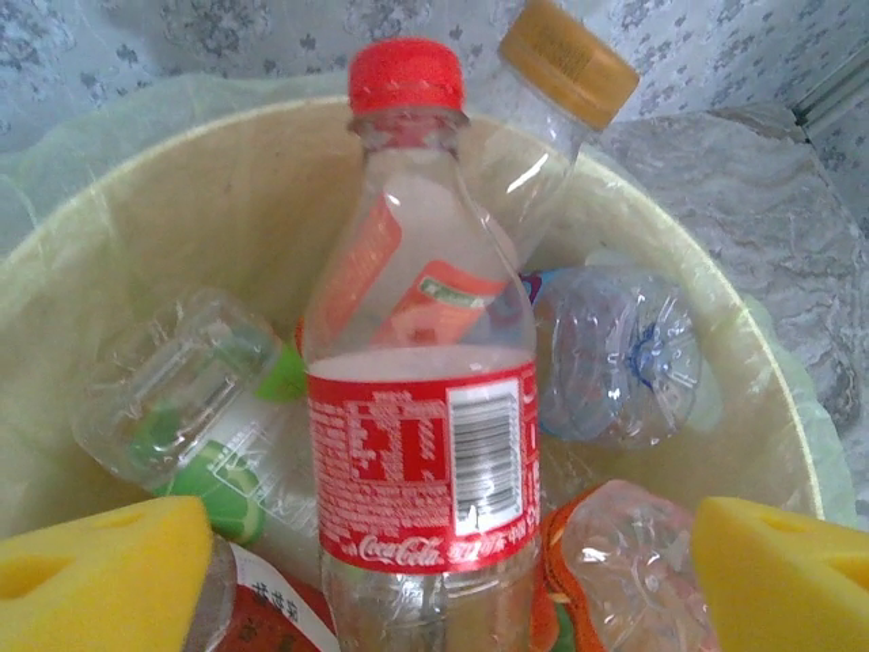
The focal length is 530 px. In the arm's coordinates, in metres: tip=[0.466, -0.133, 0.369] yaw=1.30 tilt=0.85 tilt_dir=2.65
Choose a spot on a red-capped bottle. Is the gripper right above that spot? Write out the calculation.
Red-capped bottle: pixel (421, 409)
Where the gripper would land: (420, 529)
Error right in the image ~ -0.002 m
Error up in the image ~ 0.025 m
Image right, in the arm's axes = (cos(yaw), sin(yaw)) = (cos(1.30), sin(1.30)) = (0.267, 0.964)
Image up, in the arm's axes = (-sin(yaw), cos(yaw)) = (-0.964, 0.267)
Move = error right * image right + error up * image up = -0.002 * (0.267, 0.964) + 0.025 * (-0.964, 0.267) = (-0.025, 0.005) m
Target = tip + move = (0.466, -0.133) + (-0.025, 0.005) = (0.441, -0.128) m
Length of the move = sqrt((-0.025)**2 + 0.005**2) = 0.025 m
Lined up (within 0.02 m)? 0.025 >= 0.02, so no
